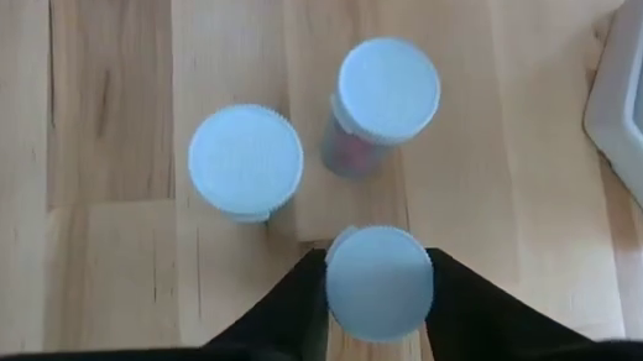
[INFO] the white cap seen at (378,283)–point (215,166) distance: 4.6 cm
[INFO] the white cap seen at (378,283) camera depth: 9.1 cm
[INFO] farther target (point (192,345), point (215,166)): point (192,345)
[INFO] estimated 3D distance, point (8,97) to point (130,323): 9.2 cm
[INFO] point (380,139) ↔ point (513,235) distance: 9.2 cm
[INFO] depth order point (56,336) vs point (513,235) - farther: point (513,235)
